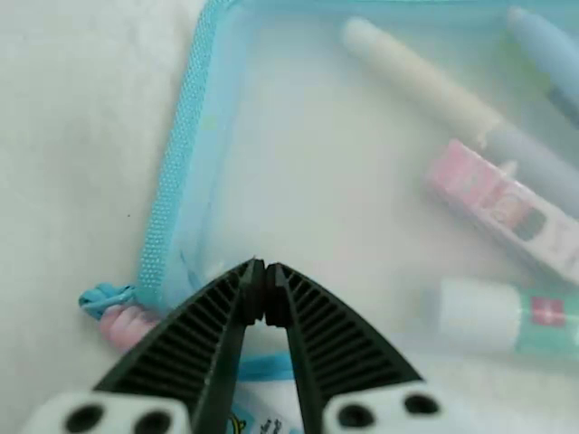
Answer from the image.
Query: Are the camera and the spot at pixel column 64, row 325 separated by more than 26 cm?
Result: no
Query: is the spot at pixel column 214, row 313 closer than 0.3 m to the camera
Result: yes
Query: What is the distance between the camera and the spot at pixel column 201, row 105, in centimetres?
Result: ~19.7 cm
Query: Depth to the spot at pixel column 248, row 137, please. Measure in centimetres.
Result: ~19.9 cm
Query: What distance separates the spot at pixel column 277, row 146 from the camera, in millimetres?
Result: ~197 mm
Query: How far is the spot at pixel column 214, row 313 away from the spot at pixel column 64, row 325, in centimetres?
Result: ~11.8 cm
